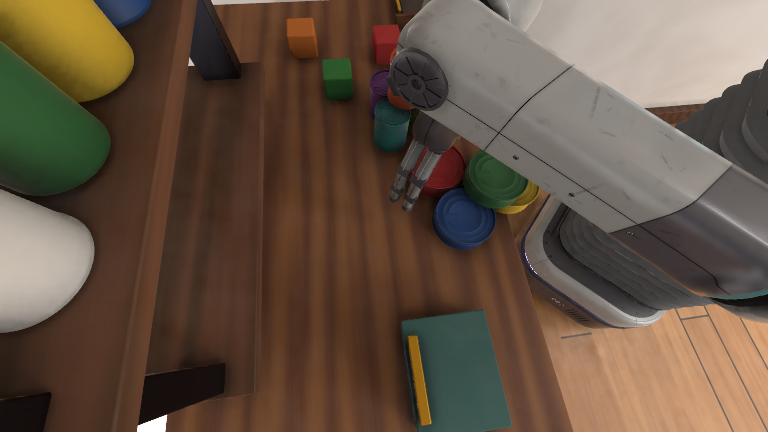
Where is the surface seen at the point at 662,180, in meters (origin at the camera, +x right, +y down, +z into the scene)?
(0.160, -0.020, 0.175)

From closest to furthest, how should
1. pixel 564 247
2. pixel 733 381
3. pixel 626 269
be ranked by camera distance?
pixel 626 269 → pixel 564 247 → pixel 733 381

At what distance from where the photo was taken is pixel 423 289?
442 millimetres

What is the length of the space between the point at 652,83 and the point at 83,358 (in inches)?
75.90

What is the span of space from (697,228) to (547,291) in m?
1.09

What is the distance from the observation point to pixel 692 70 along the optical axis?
4.299ft

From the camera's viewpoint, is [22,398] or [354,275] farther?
[354,275]

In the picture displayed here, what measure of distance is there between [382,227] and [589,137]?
327 millimetres

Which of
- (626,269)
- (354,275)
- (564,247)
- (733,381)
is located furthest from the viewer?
(733,381)

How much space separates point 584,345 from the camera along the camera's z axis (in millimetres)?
1180

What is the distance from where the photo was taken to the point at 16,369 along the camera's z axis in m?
0.15

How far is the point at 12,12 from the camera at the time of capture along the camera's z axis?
159 mm

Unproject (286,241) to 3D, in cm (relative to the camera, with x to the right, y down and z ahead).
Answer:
(-14.8, 3.9, 45.9)

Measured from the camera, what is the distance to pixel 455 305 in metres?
0.43

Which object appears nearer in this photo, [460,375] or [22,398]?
[22,398]

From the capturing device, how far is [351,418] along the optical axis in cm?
37.8

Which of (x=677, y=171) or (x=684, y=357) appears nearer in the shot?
(x=677, y=171)

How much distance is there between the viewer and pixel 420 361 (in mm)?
344

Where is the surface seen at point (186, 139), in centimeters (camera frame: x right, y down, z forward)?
(-28.3, -11.0, 43.4)

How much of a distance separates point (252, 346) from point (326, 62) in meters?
0.46

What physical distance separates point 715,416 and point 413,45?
1.73 m

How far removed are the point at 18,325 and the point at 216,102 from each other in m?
0.39

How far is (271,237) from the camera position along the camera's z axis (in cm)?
46.0
